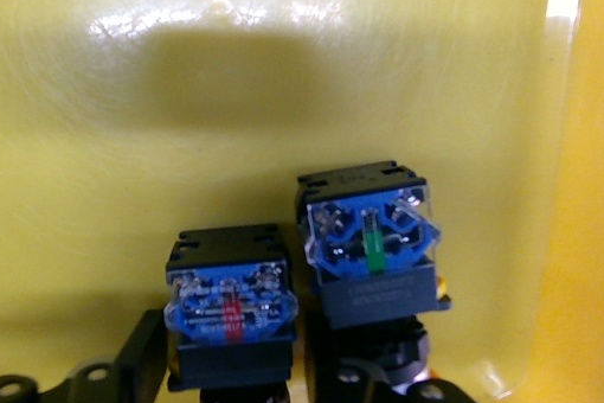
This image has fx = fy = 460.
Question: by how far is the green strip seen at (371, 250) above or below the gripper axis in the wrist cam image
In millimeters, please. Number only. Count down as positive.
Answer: -43

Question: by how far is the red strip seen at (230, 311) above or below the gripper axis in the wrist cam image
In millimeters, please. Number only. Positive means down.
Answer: -25

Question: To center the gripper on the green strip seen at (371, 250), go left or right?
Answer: right

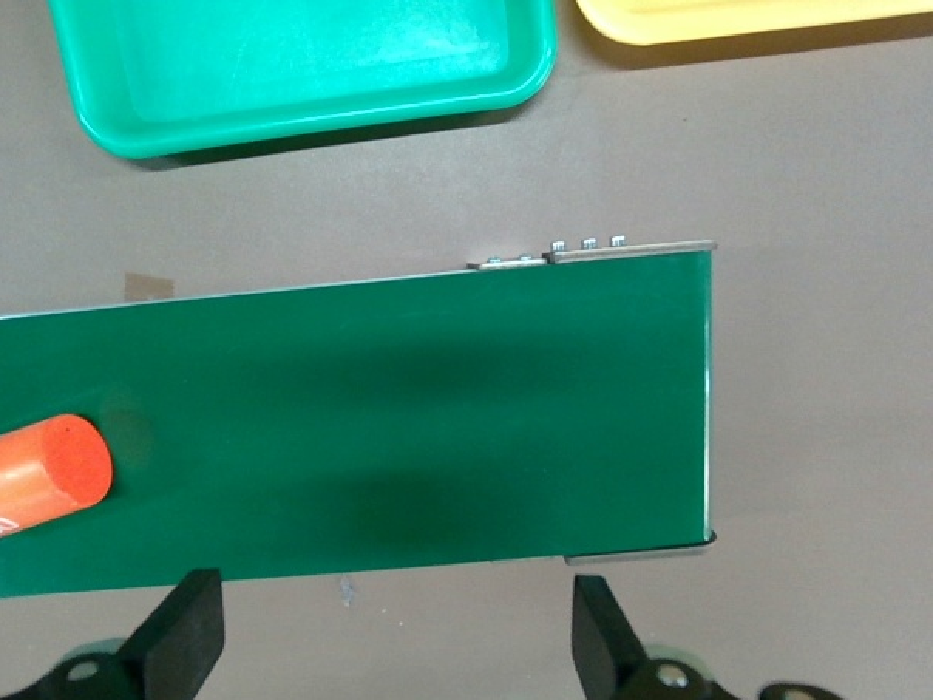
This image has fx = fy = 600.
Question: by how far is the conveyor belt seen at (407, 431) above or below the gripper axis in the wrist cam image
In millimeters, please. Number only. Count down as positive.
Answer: -15

